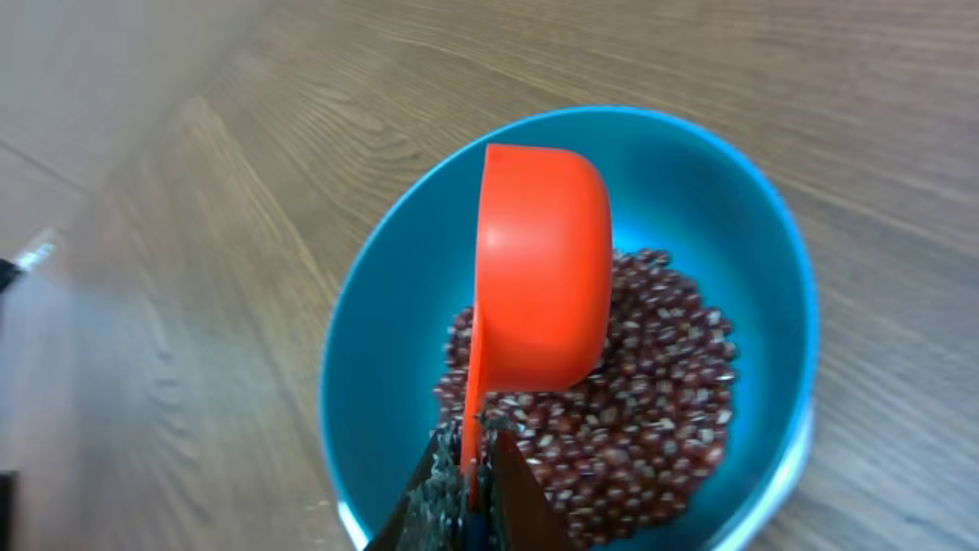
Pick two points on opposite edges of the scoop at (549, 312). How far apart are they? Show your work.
True span ≈ 2.9 cm
Opposite edges: (474, 307), (607, 317)
Apparent span = √((607 - 474)² + (317 - 307)²) = 133 px
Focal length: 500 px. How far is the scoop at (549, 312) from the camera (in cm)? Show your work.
Depth = focal length × true span / apparent span = 500 × 2.9 / 133 = 10.9 cm
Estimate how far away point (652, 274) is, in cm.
20.6
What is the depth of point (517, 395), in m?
0.196
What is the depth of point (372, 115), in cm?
46.4
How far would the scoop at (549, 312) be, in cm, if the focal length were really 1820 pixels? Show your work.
Depth = focal length × true span / apparent span = 1820 × 2.9 / 133 = 39.7 cm
